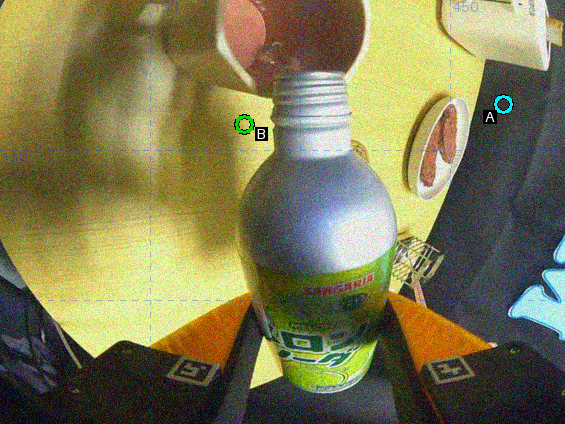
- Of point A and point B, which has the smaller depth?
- Point B
